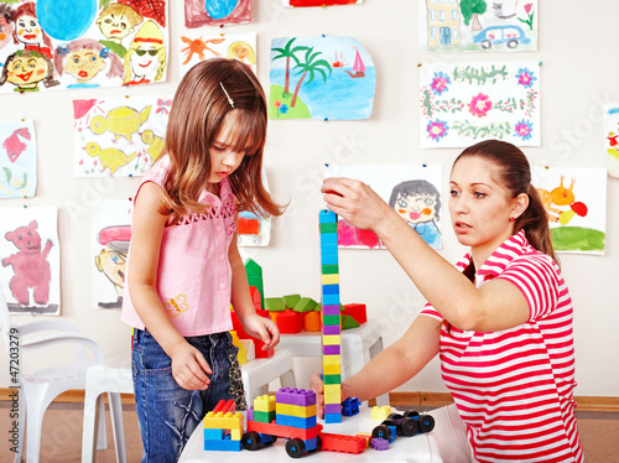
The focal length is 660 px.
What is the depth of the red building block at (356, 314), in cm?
177.6
